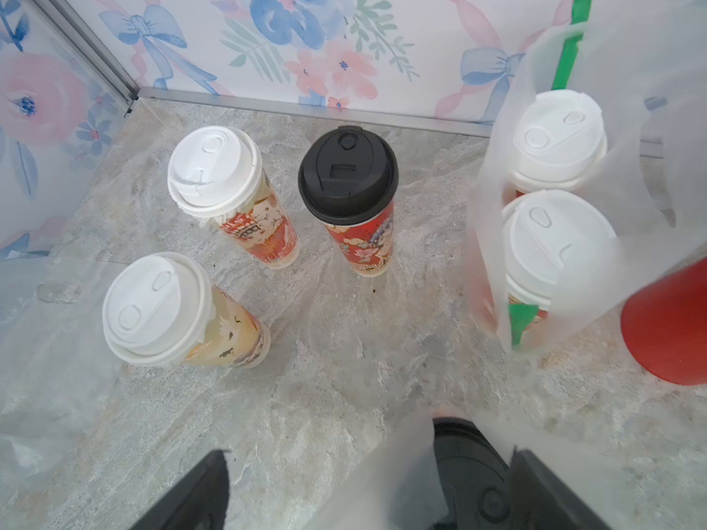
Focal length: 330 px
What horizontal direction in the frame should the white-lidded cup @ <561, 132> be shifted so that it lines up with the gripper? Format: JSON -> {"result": "left"}
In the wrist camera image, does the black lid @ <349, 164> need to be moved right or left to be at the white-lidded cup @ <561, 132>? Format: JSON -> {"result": "right"}
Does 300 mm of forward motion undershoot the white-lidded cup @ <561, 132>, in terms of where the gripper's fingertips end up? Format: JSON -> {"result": false}
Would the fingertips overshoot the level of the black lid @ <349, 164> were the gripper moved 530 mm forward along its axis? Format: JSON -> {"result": true}
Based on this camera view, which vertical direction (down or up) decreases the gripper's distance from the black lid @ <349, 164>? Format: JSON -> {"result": "up"}
